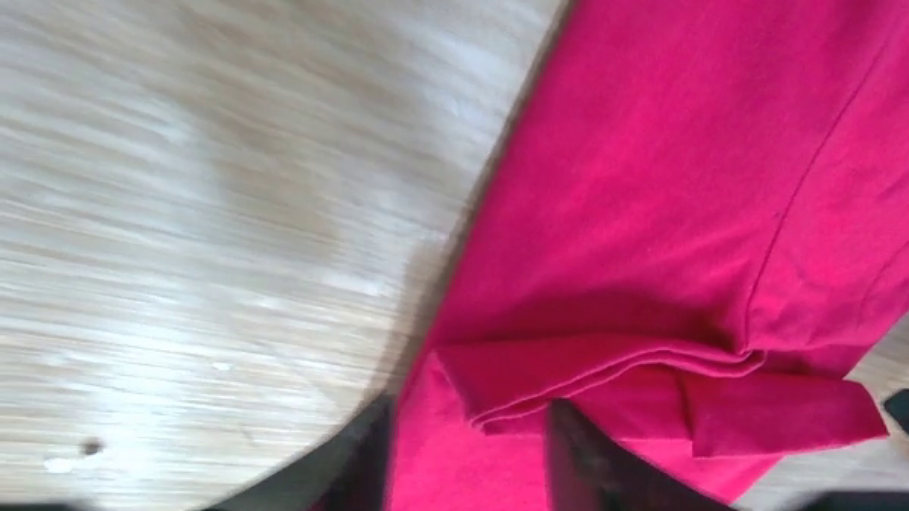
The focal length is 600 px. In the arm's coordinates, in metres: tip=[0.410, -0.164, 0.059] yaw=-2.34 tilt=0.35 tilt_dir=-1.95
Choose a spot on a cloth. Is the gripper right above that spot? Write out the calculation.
Cloth: at (726, 194)
Going straight down, the gripper lands at: (435, 317)
Gap right in the picture ≈ 0.085 m
Gap up in the picture ≈ 0.028 m
Picture right, in the arm's axes = (cos(yaw), sin(yaw)) = (cos(-2.34), sin(-2.34)) = (-0.696, -0.718)
Picture up, in the arm's axes = (-sin(yaw), cos(yaw)) = (0.718, -0.696)
Move = gap right * picture right + gap up * picture up = 0.085 * (-0.696, -0.718) + 0.028 * (0.718, -0.696) = (-0.039, -0.081) m
Target = tip + move = (0.410, -0.164) + (-0.039, -0.081) = (0.371, -0.245) m
Length of the move = sqrt((-0.039)^2 + (-0.081)^2) = 0.090 m
Lined up (within 0.02 m)? 0.090 >= 0.02, so no
